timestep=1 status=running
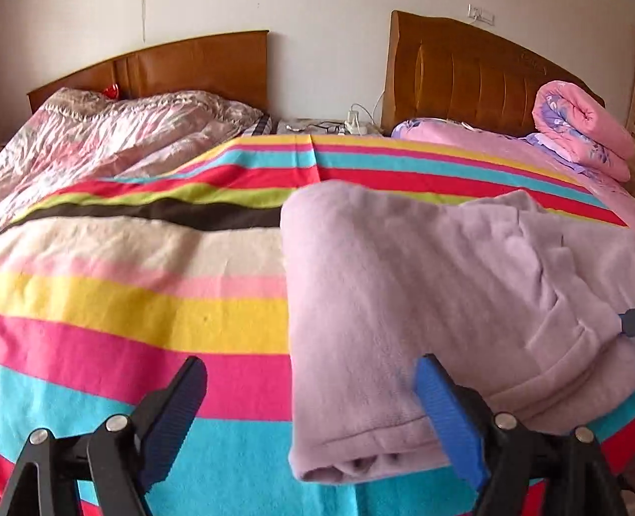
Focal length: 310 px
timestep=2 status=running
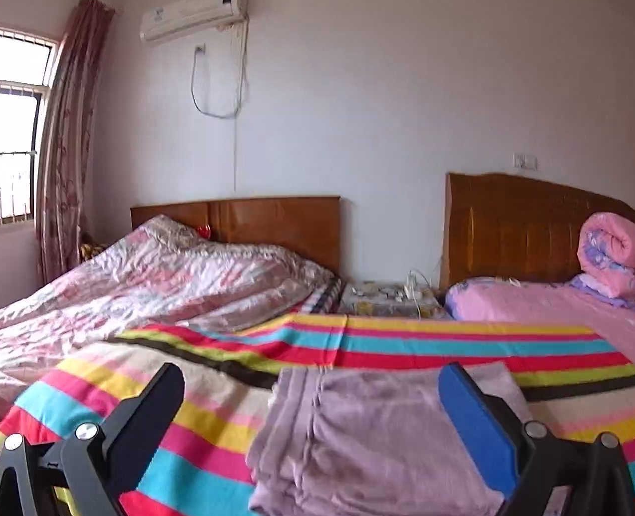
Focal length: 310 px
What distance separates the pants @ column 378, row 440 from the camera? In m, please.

0.261 metres

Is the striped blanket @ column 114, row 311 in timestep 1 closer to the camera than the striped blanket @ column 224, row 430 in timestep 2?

yep

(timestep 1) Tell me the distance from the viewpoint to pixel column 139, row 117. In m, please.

1.045 metres

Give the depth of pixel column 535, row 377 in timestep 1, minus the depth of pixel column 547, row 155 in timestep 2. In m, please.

-1.340 metres

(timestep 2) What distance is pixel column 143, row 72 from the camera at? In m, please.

1.797 metres

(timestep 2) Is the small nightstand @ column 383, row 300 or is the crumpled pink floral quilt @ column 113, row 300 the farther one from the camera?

the small nightstand

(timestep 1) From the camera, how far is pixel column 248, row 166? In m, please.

0.399 metres

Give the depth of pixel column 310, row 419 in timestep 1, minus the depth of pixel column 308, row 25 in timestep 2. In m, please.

-1.478 metres

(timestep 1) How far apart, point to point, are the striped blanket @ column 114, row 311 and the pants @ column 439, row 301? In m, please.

0.213 metres

